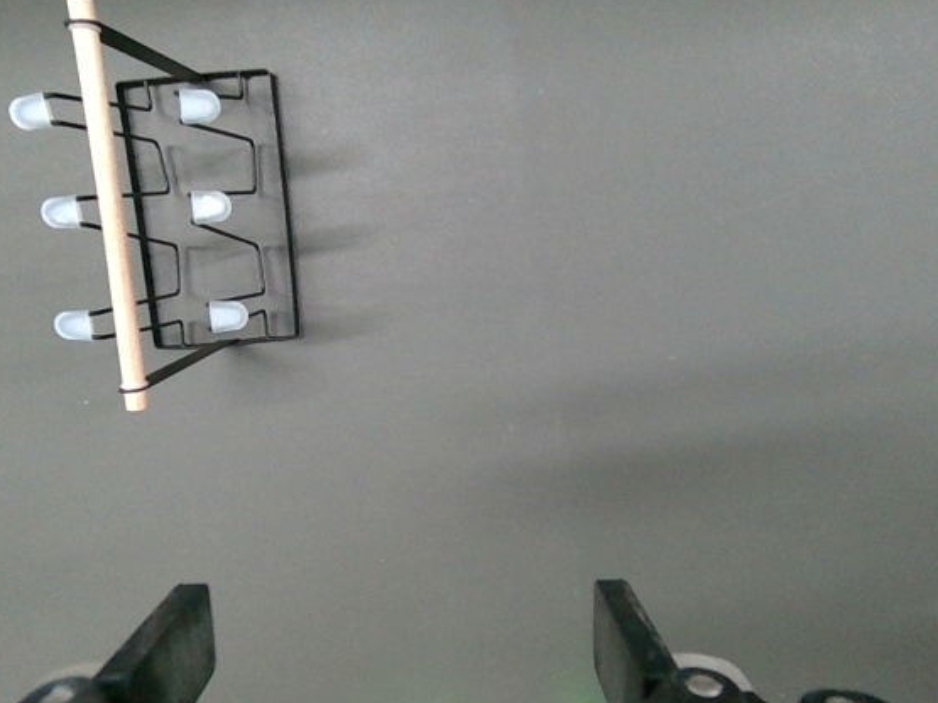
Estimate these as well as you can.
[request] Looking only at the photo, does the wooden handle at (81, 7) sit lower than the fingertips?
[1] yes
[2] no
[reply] 2
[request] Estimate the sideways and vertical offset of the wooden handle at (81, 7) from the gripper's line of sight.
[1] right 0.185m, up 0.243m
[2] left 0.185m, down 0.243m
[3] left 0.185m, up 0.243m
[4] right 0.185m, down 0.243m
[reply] 3
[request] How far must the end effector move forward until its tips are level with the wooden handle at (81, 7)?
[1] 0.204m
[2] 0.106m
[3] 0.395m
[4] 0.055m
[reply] 1
